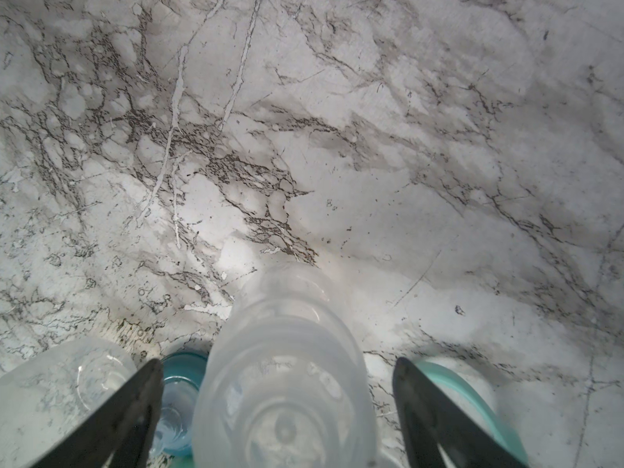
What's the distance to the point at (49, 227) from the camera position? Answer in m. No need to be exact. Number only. 0.20
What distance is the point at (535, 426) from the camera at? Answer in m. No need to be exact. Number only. 0.22
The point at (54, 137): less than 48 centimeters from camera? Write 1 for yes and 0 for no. 1
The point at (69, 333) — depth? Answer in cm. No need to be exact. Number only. 19
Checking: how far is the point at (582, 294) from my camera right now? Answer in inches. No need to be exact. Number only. 9
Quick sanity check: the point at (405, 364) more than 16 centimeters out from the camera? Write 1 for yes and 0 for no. 0
